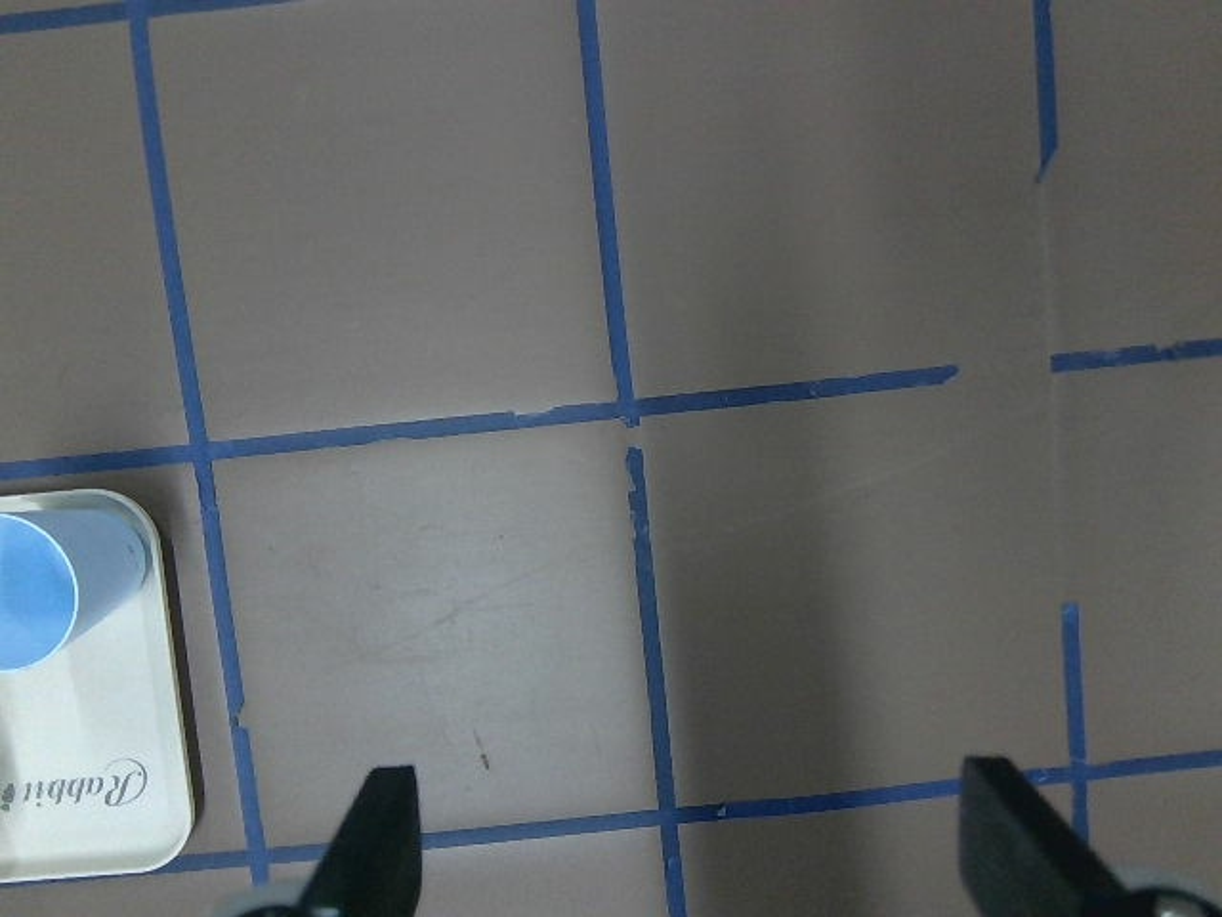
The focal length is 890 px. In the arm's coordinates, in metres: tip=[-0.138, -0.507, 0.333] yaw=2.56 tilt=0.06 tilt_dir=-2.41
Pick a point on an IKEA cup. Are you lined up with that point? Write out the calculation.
IKEA cup: pixel (73, 564)
Where the gripper would land: (634, 531)
Error right in the picture ≈ -0.268 m
Error up in the picture ≈ 0.000 m
Picture right, in the arm's axes = (cos(yaw), sin(yaw)) = (cos(2.56), sin(2.56)) = (-0.836, 0.549)
Picture up, in the arm's axes = (-sin(yaw), cos(yaw)) = (-0.549, -0.836)
Move = error right * picture right + error up * picture up = -0.268 * (-0.836, 0.549) + 0.000 * (-0.549, -0.836) = (0.224, -0.147) m
Goal = tip + move = (-0.138, -0.507) + (0.224, -0.147) = (0.086, -0.654) m
Length of the move = sqrt(0.224^2 + (-0.147)^2) = 0.268 m
Lined up (within 0.02 m)? 0.268 >= 0.02, so no
